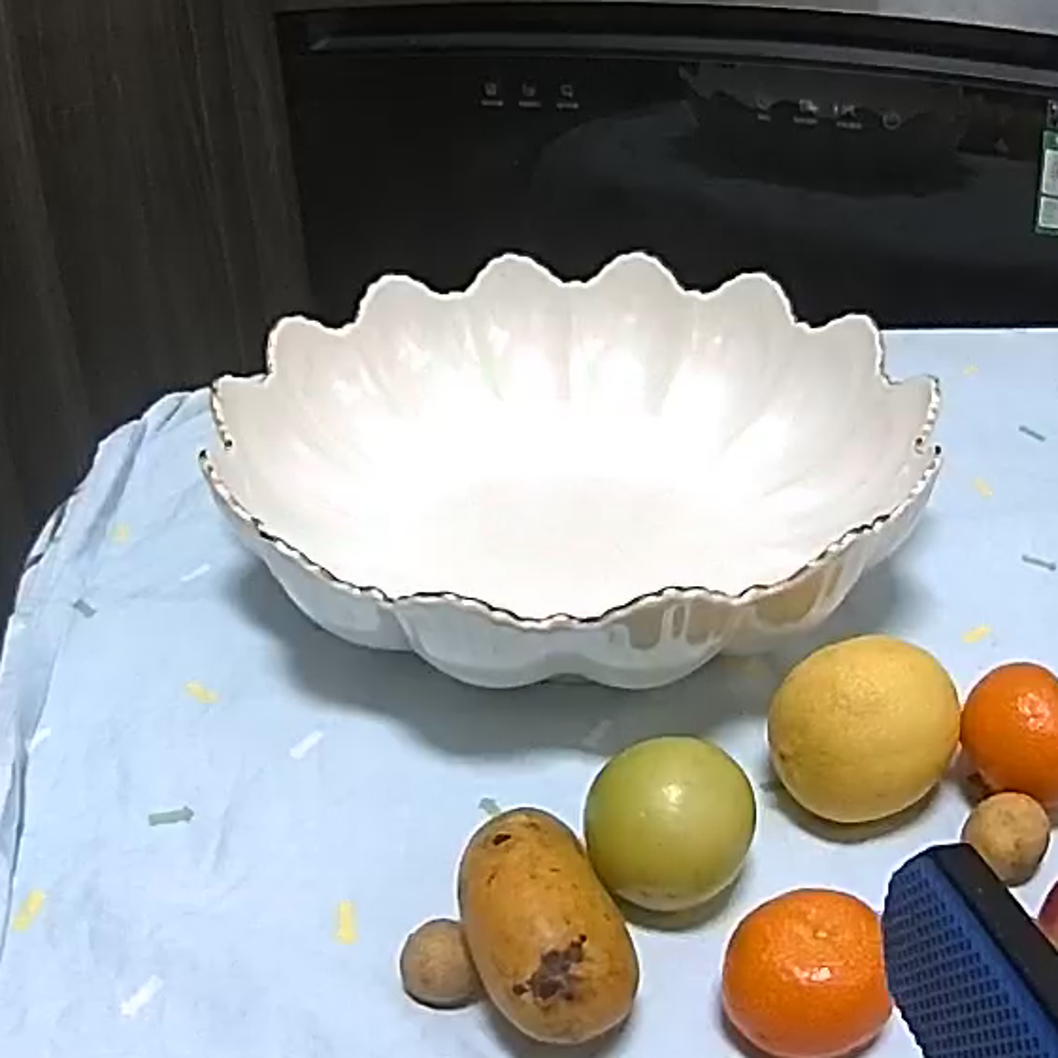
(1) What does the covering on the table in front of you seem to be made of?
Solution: Fabric
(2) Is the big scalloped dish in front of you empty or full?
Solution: Empty
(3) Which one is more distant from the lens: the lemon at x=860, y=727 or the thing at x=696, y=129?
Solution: the thing at x=696, y=129
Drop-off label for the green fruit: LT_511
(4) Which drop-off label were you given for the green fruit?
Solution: The drop-off label for the green fruit is LT_511.
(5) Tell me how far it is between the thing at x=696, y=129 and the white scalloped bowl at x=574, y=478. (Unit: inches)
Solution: approximately 12.6 in
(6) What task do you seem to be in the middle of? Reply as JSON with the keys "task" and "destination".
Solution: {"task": "putting fruit away", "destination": "white scalloped bowl"}
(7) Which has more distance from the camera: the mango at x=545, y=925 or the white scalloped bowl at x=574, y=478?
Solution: the white scalloped bowl
